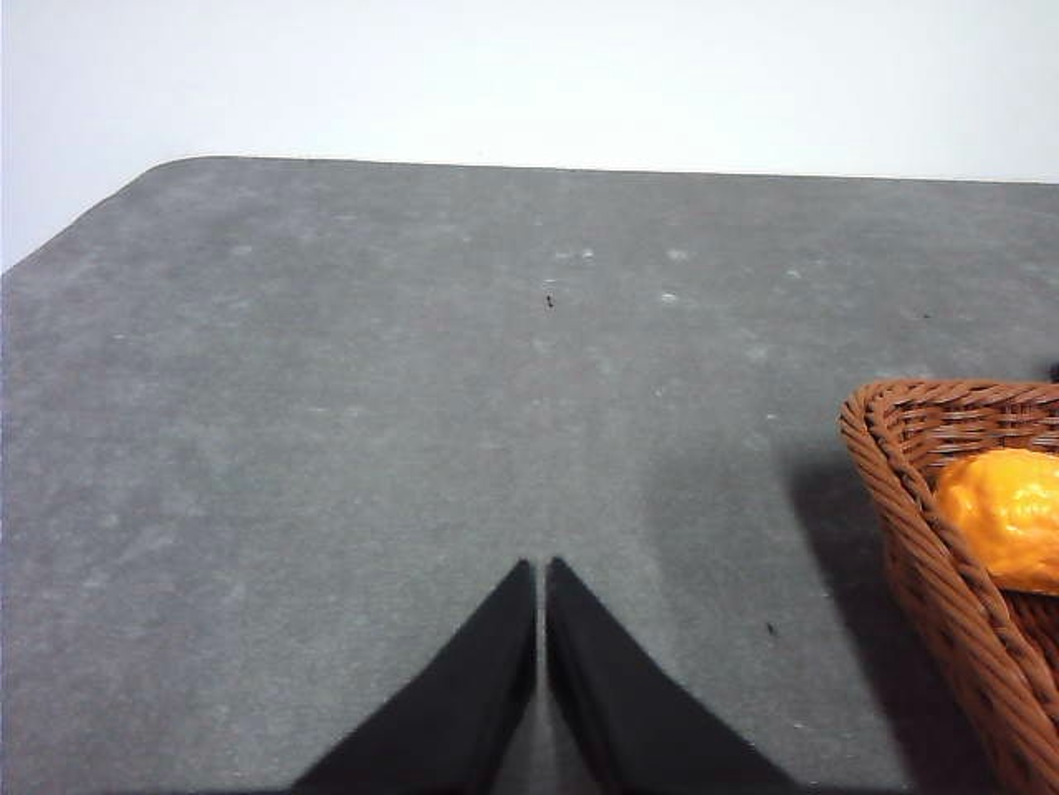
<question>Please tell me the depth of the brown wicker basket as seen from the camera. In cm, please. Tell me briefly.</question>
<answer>18.3 cm.</answer>
